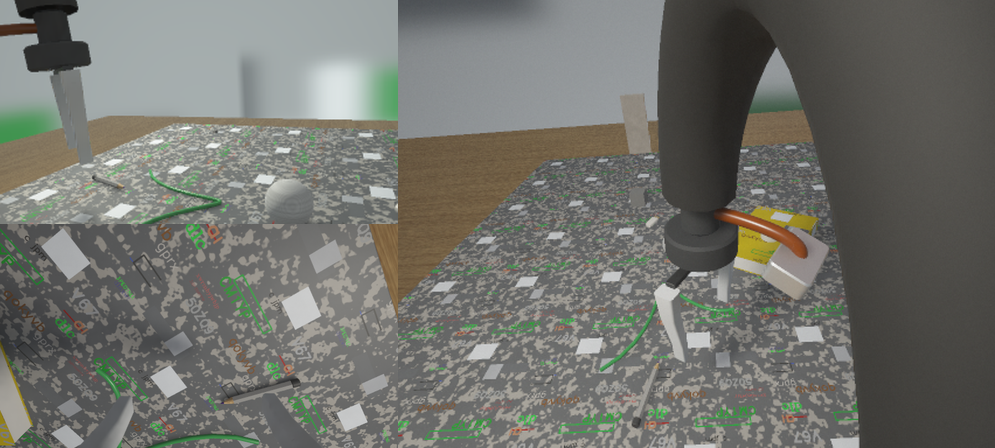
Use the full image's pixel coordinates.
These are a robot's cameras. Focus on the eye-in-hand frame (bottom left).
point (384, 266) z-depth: 37.0 in.
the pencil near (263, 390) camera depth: 9.8 in.
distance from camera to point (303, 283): 8.3 in.
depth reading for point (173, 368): 9.8 in.
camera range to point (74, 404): 10.6 in.
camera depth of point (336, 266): 8.0 in.
